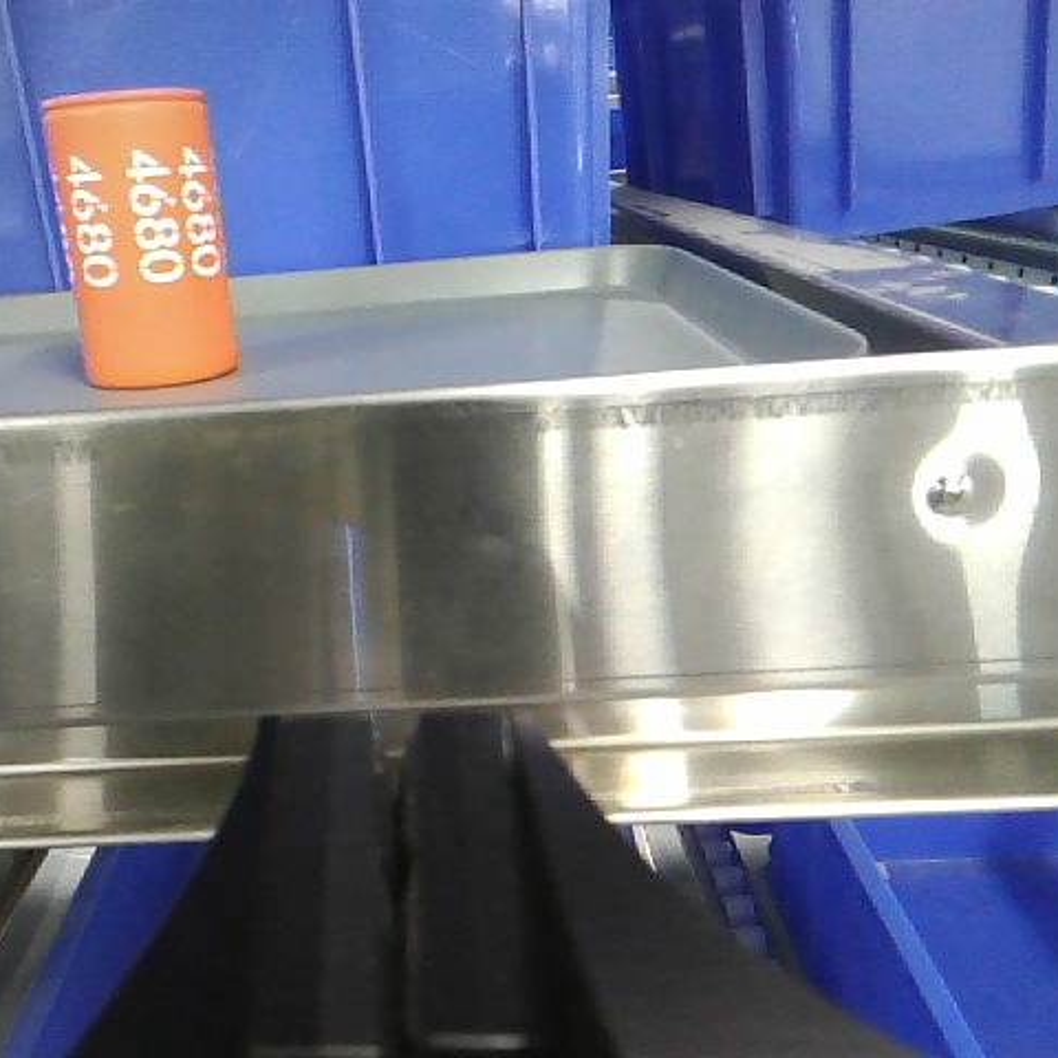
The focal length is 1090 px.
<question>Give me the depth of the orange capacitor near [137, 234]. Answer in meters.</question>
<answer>Depth: 0.311 meters.</answer>
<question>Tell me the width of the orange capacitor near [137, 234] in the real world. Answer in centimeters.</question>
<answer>Approximately 4.6 centimeters.</answer>
